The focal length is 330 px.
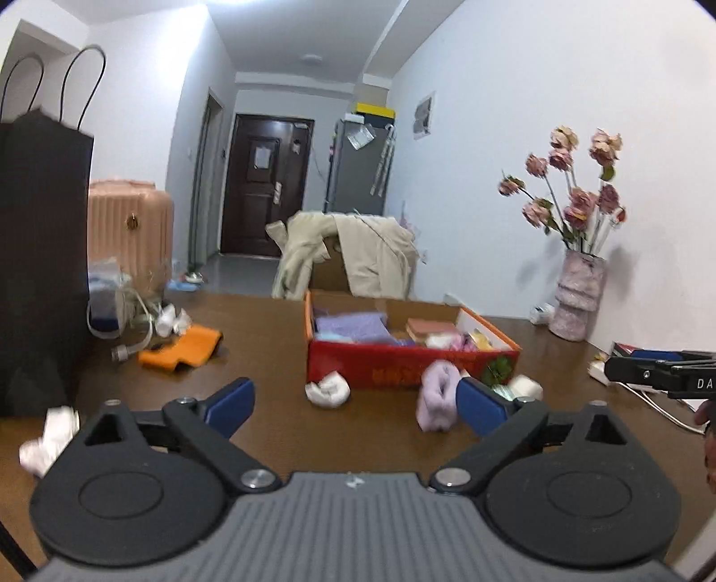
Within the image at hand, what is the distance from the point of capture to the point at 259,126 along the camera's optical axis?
13.594 feet

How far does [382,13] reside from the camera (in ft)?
6.687

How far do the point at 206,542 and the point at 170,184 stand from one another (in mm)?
3033

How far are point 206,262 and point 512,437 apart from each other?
446.9 cm

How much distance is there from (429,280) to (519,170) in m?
0.960

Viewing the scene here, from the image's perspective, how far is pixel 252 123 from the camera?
13.495ft

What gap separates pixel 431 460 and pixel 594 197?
70.7 cm

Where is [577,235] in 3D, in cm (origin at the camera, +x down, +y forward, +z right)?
(-16.8, 73.5, 58.3)

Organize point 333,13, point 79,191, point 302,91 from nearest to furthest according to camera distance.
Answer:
point 79,191, point 333,13, point 302,91

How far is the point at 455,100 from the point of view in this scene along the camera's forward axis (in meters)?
1.690

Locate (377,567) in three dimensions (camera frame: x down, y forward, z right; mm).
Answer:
(39, 37, 3)

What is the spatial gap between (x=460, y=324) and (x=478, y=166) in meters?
1.135

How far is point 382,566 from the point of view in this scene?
3.7 centimetres

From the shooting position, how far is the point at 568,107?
837 millimetres

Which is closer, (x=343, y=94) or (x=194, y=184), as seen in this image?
(x=194, y=184)

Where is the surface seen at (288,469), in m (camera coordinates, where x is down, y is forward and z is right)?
(0.162, 0.285, -0.065)

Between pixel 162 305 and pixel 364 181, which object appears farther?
pixel 364 181

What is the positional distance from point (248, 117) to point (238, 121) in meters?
0.156

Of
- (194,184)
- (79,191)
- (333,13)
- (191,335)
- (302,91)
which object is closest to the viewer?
(79,191)

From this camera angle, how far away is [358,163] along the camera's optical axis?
2.974 metres

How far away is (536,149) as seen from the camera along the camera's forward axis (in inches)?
40.81

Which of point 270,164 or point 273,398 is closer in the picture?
point 273,398

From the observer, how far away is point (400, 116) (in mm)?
2777
